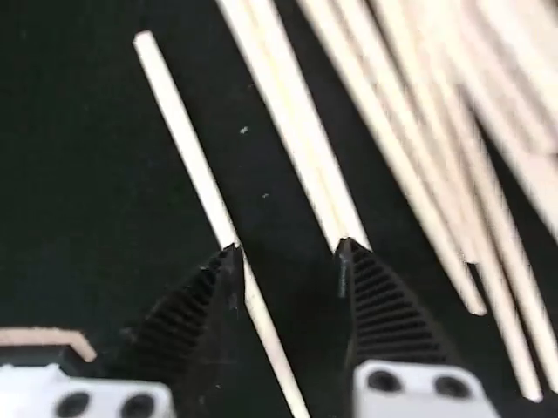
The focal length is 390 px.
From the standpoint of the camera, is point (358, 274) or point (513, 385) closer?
point (358, 274)

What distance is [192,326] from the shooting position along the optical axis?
0.097 m

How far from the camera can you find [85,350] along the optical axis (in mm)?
142

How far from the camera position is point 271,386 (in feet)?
0.503

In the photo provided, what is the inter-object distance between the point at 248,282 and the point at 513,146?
0.097 m

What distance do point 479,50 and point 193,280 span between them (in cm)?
10.5

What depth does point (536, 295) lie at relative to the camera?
0.149 m

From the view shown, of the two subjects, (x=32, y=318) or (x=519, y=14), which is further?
(x=32, y=318)

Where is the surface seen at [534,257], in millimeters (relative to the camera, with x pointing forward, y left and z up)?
(145, -95, -19)

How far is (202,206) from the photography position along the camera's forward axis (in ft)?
0.413

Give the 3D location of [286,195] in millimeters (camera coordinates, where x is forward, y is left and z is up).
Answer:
(127, -4, 3)

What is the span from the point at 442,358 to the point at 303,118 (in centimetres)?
7.3

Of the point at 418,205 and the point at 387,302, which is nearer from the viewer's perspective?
the point at 387,302

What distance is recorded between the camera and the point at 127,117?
0.115 meters

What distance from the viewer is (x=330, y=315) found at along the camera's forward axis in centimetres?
14.5

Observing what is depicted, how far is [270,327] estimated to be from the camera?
144 mm

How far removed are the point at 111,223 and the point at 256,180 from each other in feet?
0.158

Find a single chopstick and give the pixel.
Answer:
[187, 148]
